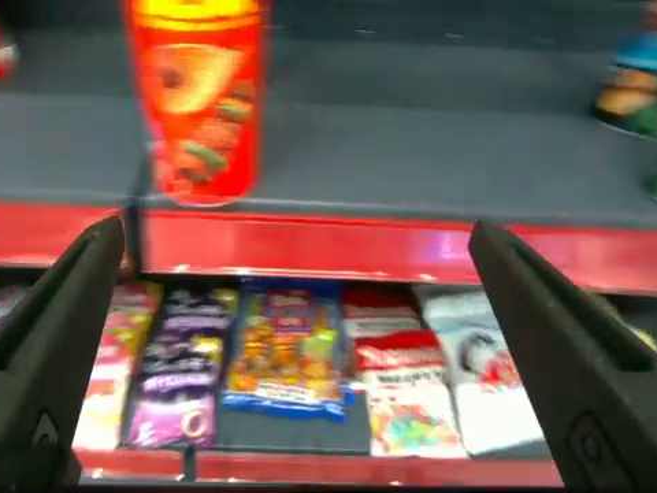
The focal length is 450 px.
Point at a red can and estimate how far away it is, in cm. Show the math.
Position in the image: (195, 102)
Edges: (141, 102), (260, 102)
Size in pixels = 260 - 141 = 119 px
True size ≈ 6.7 cm
Depth = focal length * true size / size in pixels = 450 * 6.7 / 119 = 25.3 cm
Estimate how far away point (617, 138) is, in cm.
35.9
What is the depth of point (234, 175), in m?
0.271
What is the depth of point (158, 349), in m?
0.658
